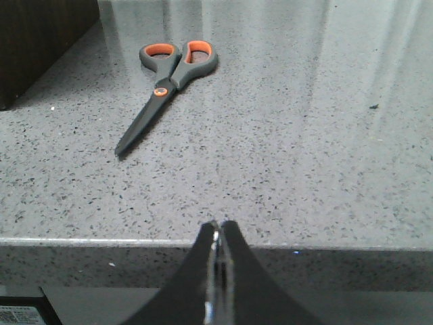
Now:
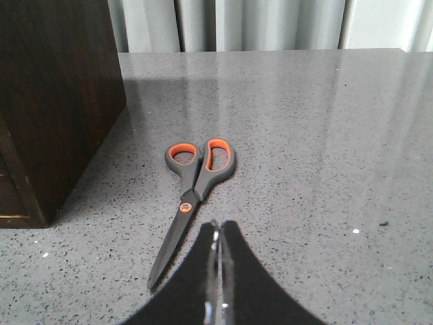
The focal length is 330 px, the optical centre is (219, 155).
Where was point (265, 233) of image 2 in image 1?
[247, 115]
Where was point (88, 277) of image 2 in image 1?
[48, 148]
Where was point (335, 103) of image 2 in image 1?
[325, 19]
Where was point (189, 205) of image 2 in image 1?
[164, 89]
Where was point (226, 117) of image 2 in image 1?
[209, 29]
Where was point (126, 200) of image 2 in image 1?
[95, 90]
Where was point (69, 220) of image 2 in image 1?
[30, 105]
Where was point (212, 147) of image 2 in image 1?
[192, 50]
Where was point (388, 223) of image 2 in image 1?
[378, 106]
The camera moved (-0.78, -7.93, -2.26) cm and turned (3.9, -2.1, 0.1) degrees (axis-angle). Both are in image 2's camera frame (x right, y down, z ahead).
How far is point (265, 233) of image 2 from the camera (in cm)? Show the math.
In image 1: (247, 115)
Lens distortion: small
With the camera's turn undone = (247, 115) rotated by (-3.9, 2.1, -0.1) degrees = (259, 137)
Shift in y = 137 - 233 = -96 px
Pixels from centre = 137 - 155 = -18 px
Depth = (focal length * move down - pixels from centre * move ahead) / shift = (330 * (-7.93) - (-18) * (-2.26)) / (-96) = (-2616.9 - 40.68) / (-96) = -2657.58 / (-96) = 27.7 cm
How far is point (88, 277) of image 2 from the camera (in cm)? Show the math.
In image 1: (48, 148)
Lens distortion: small
With the camera's turn undone = (48, 148) rotated by (-3.9, 2.1, -0.1) degrees = (63, 171)
Shift in y = 171 - 277 = -106 px
Pixels from centre = 171 - 155 = 16 px
Depth = (focal length * move down - pixels from centre * move ahead) / shift = (330 * (-7.93) - 16 * (-2.26)) / (-106) = (-2616.9 - (-36.16)) / (-106) = -2580.74 / (-106) = 24.3 cm
